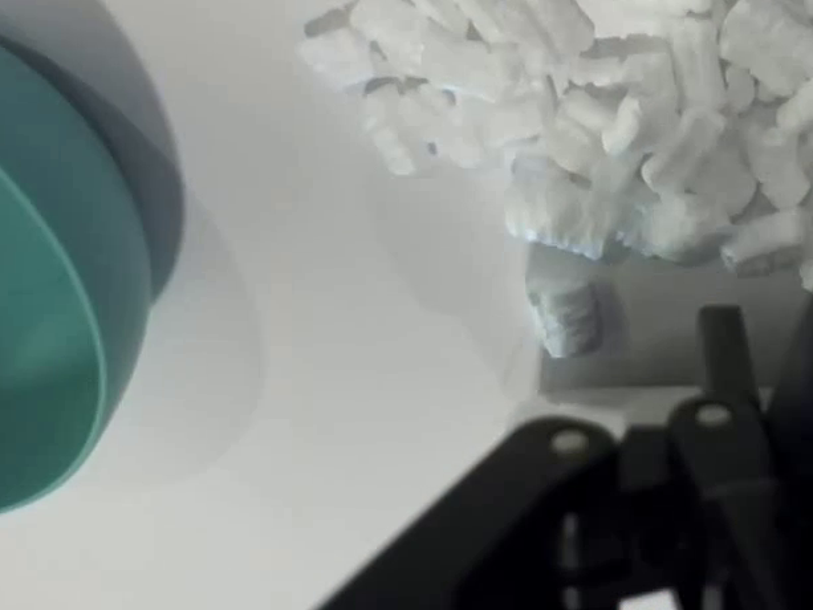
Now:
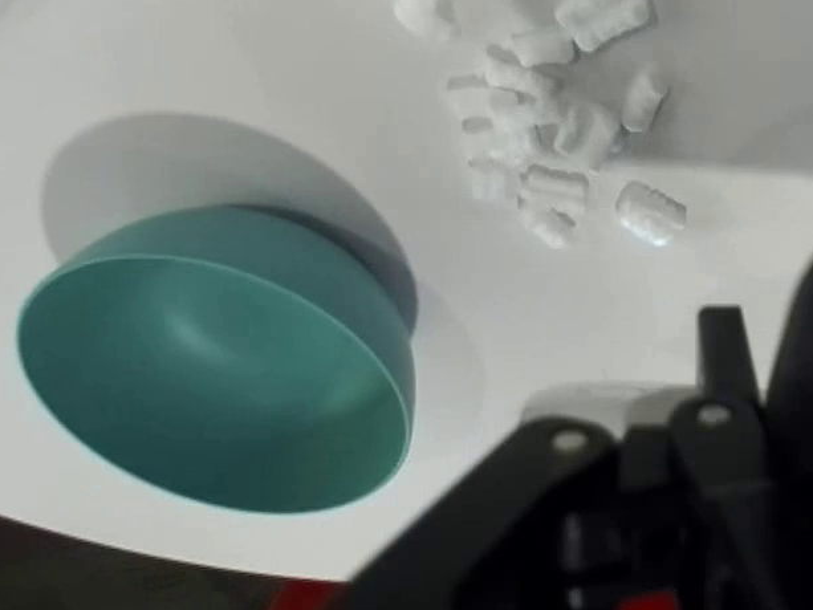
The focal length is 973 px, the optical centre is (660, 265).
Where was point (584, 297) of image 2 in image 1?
[434, 262]
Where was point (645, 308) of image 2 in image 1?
[518, 294]
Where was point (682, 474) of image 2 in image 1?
on the gripper
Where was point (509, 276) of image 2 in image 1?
[332, 209]
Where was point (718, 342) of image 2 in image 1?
on the gripper
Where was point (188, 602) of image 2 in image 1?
out of view
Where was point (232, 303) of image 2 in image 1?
out of view
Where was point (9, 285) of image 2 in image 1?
out of view
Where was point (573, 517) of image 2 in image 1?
on the gripper
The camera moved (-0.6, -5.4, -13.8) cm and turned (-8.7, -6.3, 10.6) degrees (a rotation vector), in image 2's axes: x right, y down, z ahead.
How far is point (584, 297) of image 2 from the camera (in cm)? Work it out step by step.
Same point in image 1: (434, 262)
Lens distortion: small
With the camera's turn undone = (434, 262) rotated by (8.7, 6.3, -10.6) degrees = (532, 147)
Parallax in y = 147 − 297 = -150 px
Pixels from centre = 147 − 265 = -118 px
Depth = (focal length × move down − pixels from centre × move ahead) ÷ parallax = (973 × (-5.4) − (-118) × (-13.8)) ÷ (-150) = (-5254.2 − 1628.4) ÷ (-150) = -6882.6 ÷ (-150) = 45.9 cm
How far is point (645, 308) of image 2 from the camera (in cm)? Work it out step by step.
Same point in image 1: (518, 294)
Lens distortion: small
With the camera's turn undone = (518, 294) rotated by (8.7, 6.3, -10.6) degrees = (619, 163)
Parallax in y = 163 − 308 = -145 px
Pixels from centre = 163 − 265 = -102 px
Depth = (focal length × move down − pixels from centre × move ahead) ÷ parallax = (973 × (-5.4) − (-102) × (-13.8)) ÷ (-145) = (-5254.2 − 1407.6) ÷ (-145) = -6661.8 ÷ (-145) = 45.9 cm
